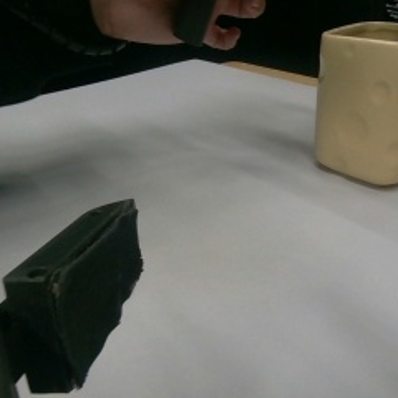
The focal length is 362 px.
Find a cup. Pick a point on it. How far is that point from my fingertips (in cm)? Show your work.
Where the fingertips would meet: at (283, 219), depth ≈ 11.2 cm
Cup: at (384, 100), depth ≈ 25.0 cm
Forward = object depth - fingertip depth = 25.0 - 11.2 = 13.8 cm
Right of the fingertips ≈ 8.1 cm
Down from the fingertips ≈ -7.5 cm
Distance = √(forward² + right² + down²) = √(13.8² + 8.1² + (-7.5)²) = 17.7 cm
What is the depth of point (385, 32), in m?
0.30
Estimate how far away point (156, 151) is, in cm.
36.3
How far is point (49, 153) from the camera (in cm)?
36.7
